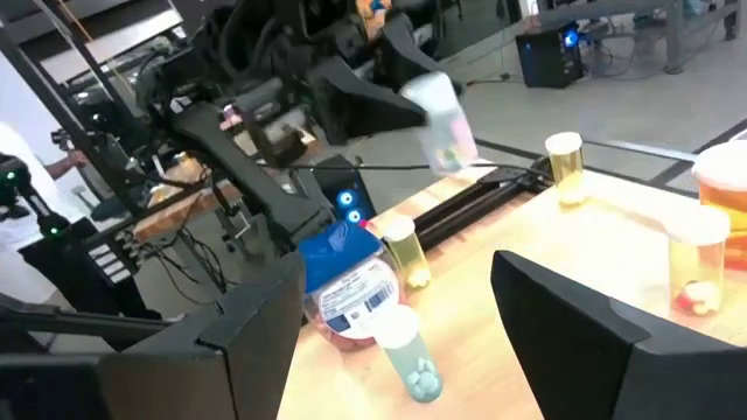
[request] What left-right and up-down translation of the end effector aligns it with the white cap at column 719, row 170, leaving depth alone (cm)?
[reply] right 18.3 centimetres; up 0.1 centimetres
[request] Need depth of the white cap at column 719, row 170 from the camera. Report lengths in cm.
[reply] 20.8 centimetres
